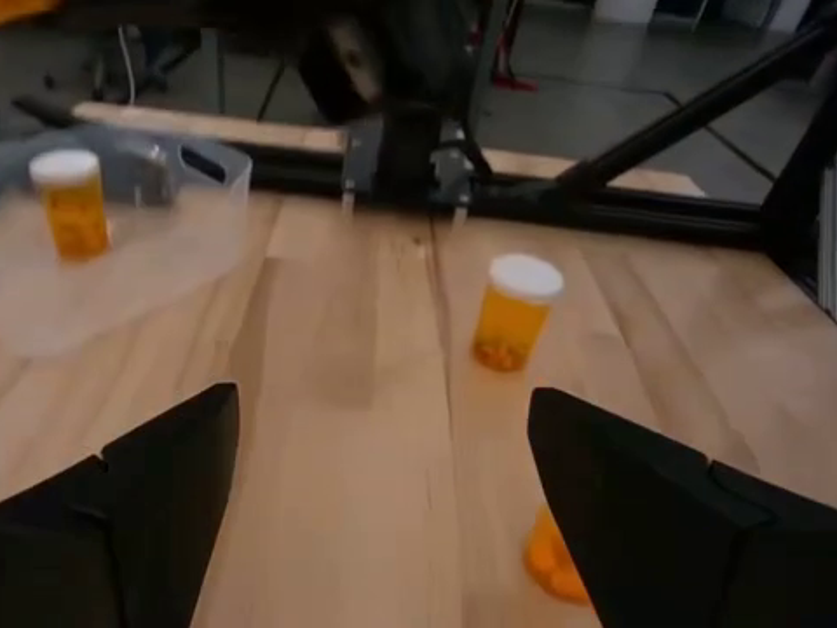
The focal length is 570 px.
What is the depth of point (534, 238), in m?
0.53
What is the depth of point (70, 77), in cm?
334.5
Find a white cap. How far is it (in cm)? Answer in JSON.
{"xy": [527, 279], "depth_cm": 34.8}
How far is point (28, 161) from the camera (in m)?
0.42
